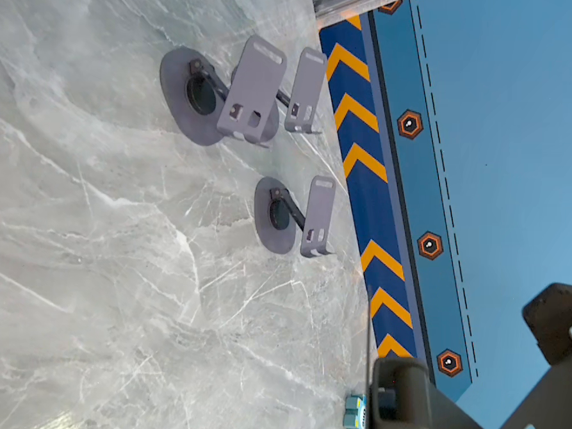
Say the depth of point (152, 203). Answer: Roughly 0.357m
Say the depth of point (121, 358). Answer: Roughly 0.313m
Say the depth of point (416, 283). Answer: Roughly 0.712m
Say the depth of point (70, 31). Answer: Roughly 0.327m
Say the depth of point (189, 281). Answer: Roughly 0.374m
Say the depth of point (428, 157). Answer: Roughly 0.681m
